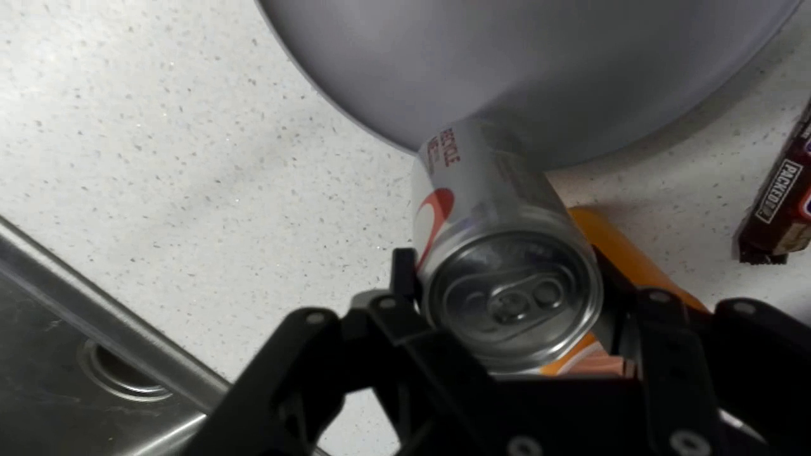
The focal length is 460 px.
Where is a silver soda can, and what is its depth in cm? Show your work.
Pixel: (508, 273)
Edge pixels: (423, 292), (562, 204)
Apparent span = sqrt((562 - 423)^2 + (292 - 204)^2) = 165 px
Actual span ≈ 5.3 cm
Depth = focal length * actual span / apparent span = 460 * 5.3 / 165 = 14.8 cm
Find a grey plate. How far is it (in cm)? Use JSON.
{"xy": [584, 70], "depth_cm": 23.8}
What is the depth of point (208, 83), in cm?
24.6
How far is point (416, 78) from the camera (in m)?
0.239
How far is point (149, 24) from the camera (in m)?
0.231
